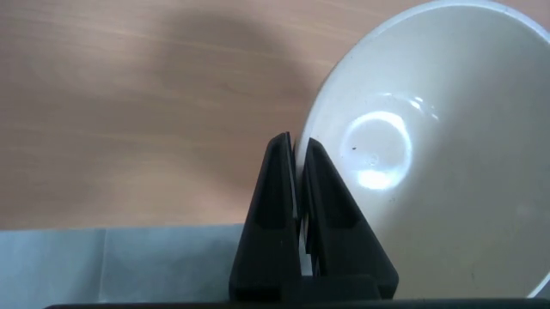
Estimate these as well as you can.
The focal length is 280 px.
Is the distance from the camera to the surface at (359, 17) greater than the distance to the surface at (255, 140)?
yes

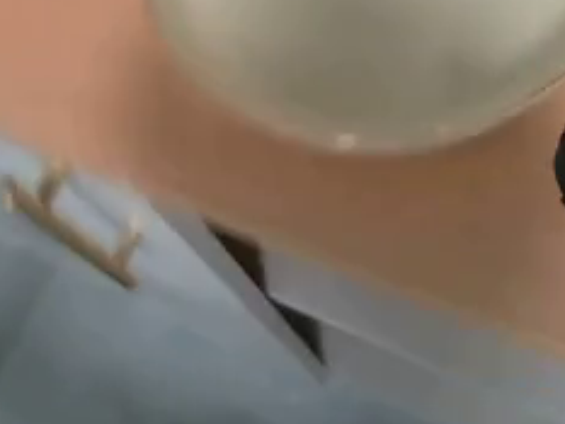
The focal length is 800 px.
Is the distance from the camera to the surface at (537, 182) greater than the distance to the surface at (103, 400)?
no

